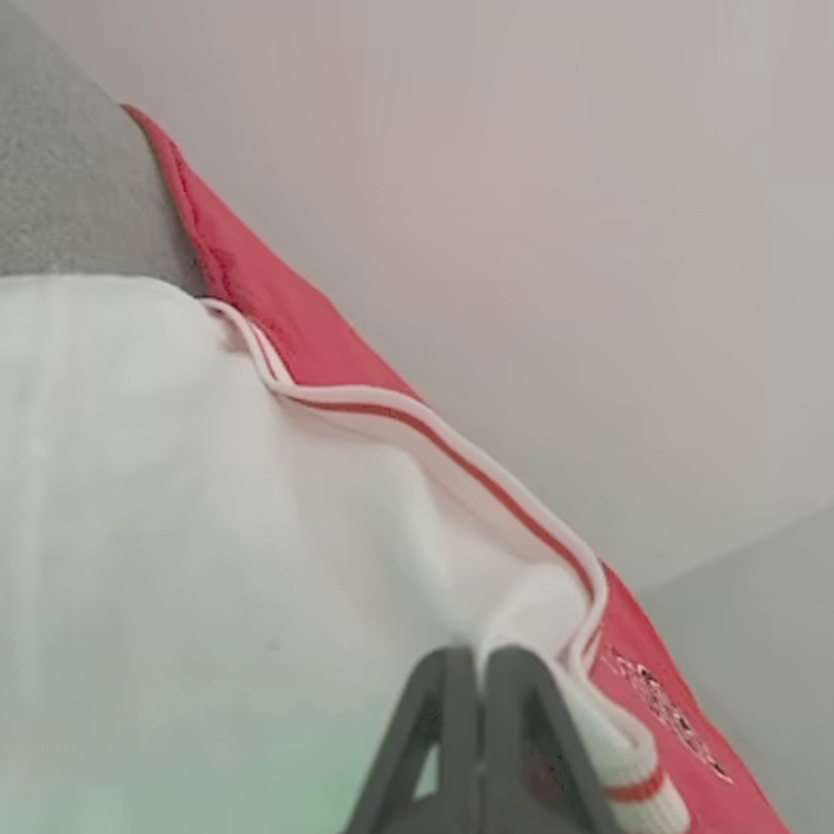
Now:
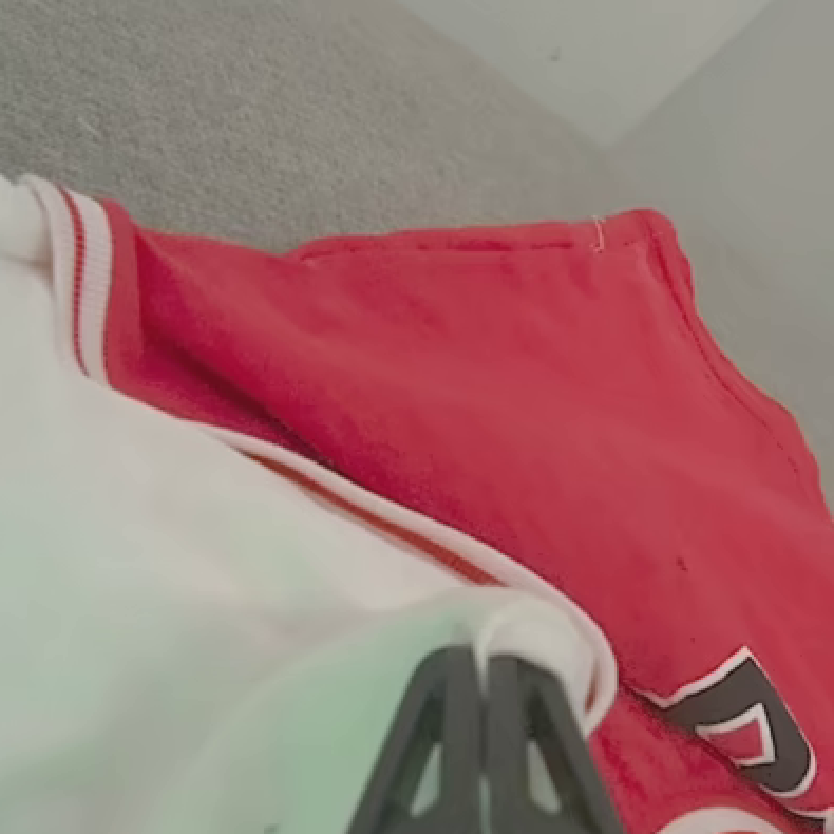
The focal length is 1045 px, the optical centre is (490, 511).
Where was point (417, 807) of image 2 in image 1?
on the gripper
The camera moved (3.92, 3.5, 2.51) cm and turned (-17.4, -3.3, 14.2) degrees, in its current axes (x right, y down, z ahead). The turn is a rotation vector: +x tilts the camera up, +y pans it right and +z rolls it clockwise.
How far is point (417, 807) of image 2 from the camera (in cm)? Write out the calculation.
In image 1: it moves with the camera, so can't triangulate
Depth ≈ 8.6 cm
